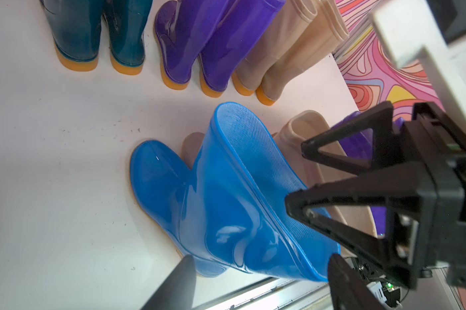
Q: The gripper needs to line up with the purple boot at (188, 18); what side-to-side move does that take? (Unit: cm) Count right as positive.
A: -12.2
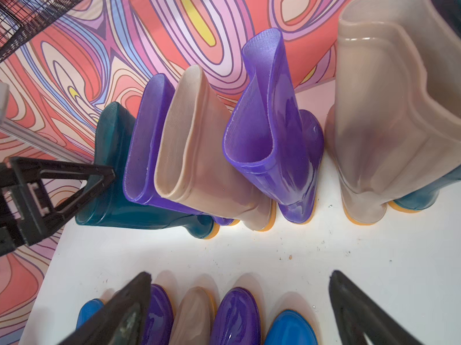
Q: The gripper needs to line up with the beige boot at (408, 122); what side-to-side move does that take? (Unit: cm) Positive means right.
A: +11.4
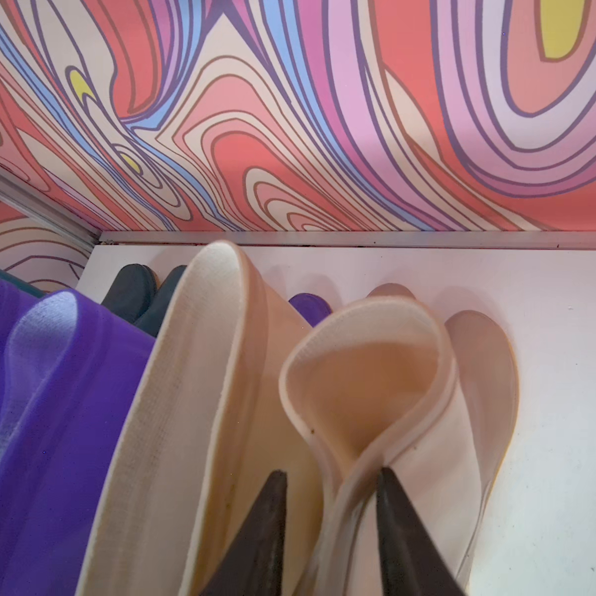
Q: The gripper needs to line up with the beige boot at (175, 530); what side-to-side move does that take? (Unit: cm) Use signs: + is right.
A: -6.1
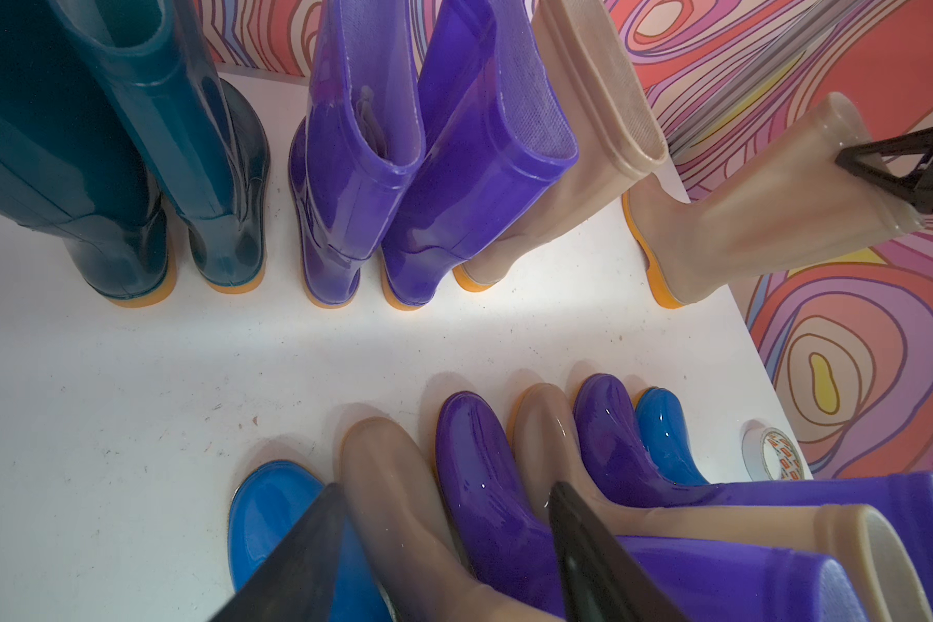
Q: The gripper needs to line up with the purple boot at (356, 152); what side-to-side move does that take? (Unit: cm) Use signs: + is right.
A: -3.9
